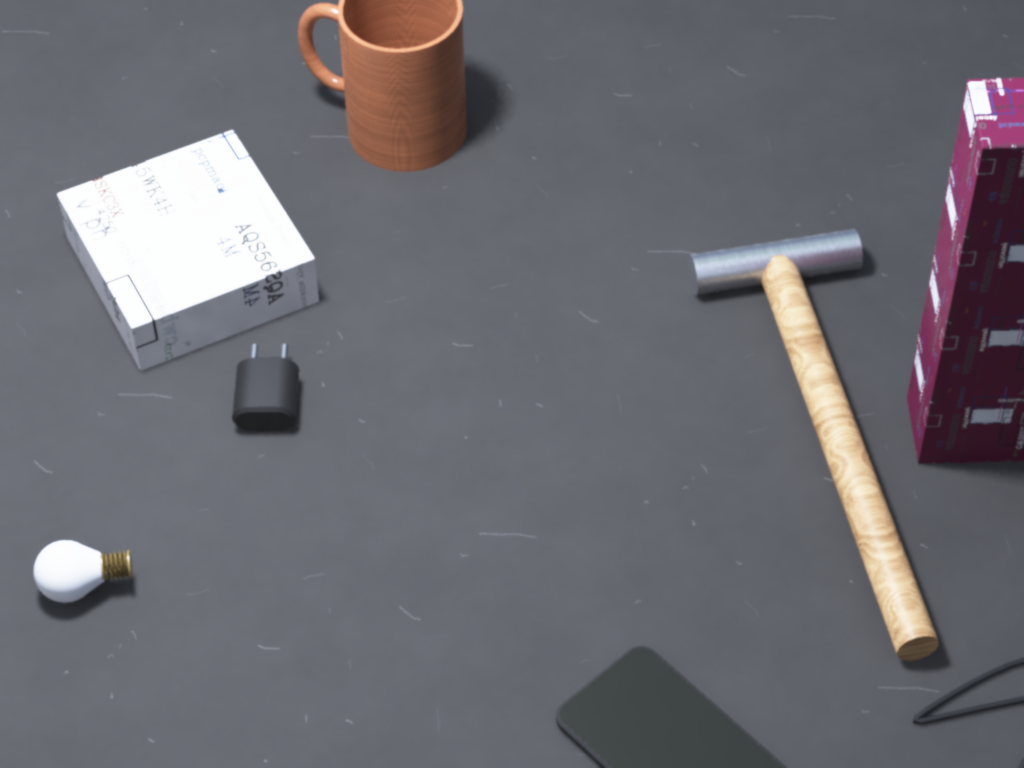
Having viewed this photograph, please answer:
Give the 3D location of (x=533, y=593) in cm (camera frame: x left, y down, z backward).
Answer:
(-1.3, 12.3, -139.0)

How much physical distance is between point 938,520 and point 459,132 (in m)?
0.432

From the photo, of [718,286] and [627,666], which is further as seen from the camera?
[718,286]

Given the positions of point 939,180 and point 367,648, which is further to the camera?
point 939,180

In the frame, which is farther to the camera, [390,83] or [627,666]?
[390,83]

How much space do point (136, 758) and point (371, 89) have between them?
1.579 ft

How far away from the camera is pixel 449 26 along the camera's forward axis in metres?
1.591

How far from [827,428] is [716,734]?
220 mm

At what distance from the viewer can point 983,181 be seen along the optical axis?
4.120 feet

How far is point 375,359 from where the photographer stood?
4.937ft

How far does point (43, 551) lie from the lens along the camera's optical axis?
137.5cm

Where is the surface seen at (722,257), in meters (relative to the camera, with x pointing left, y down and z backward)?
(-0.135, -0.081, -1.522)

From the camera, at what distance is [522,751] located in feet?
4.340

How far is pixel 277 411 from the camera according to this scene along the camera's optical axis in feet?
4.760

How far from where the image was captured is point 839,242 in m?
1.529

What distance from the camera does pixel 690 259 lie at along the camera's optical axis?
1.529 metres

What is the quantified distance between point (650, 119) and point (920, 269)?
8.75 inches
